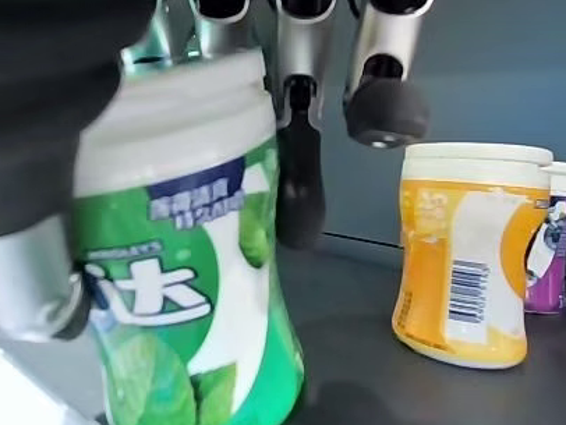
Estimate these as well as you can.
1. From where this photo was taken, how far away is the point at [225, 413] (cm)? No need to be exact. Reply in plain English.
In this image, the depth of the point at [225, 413] is roughly 11 cm.
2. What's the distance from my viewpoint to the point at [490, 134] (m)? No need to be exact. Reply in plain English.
The point at [490, 134] appears at a camera distance of 0.35 m.
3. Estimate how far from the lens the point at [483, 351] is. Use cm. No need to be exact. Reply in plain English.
From the viewpoint of this photo, the point at [483, 351] is 21 cm away.
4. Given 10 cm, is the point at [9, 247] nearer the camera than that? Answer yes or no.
Yes
